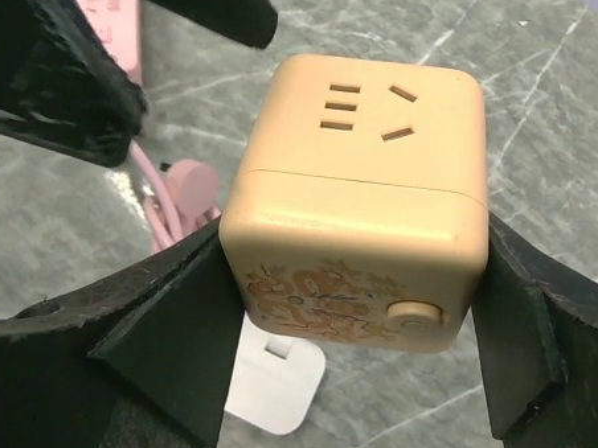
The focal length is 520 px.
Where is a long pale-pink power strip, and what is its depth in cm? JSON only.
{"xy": [183, 205], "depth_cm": 32.6}
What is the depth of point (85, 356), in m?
0.066
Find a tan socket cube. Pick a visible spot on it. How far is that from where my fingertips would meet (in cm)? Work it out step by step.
Where the fingertips would meet: pixel (357, 218), depth ≈ 14.9 cm
Tan socket cube: pixel (353, 227), depth ≈ 10.3 cm
Ahead = object depth - fingertip depth = 10.3 - 14.9 = -4.6 cm
Right of the fingertips ≈ 0.1 cm
Down from the fingertips ≈ -0.4 cm
Distance = √(ahead² + right² + down²) = √((-4.6)² + 0.1² + (-0.4)²) = 4.6 cm
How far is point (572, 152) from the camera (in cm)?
47.4
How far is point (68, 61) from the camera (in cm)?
7.7
